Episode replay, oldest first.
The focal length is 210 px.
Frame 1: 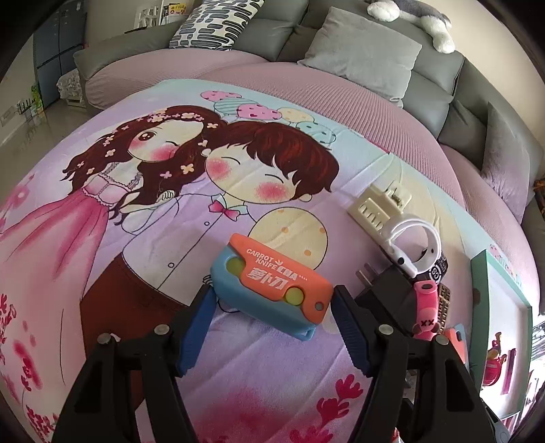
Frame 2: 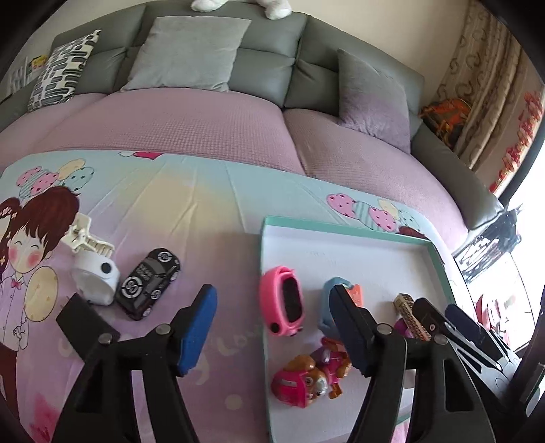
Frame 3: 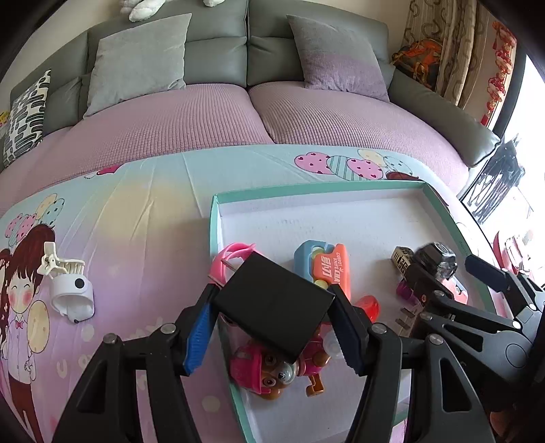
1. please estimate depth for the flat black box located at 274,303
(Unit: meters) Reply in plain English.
Roughly 0.098 m.
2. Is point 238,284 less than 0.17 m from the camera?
yes
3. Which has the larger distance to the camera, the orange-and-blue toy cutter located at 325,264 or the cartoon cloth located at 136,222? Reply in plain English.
The cartoon cloth.
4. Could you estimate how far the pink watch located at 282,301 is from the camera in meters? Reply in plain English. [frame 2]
About 0.153 m.
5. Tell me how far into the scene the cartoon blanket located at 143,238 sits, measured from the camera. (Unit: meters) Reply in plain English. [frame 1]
I'd estimate 0.137 m.
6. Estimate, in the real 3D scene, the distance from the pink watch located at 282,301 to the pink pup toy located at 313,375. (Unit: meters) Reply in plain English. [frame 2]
Close to 0.063 m.
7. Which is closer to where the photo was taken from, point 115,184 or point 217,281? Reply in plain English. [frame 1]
The nearer one is point 217,281.
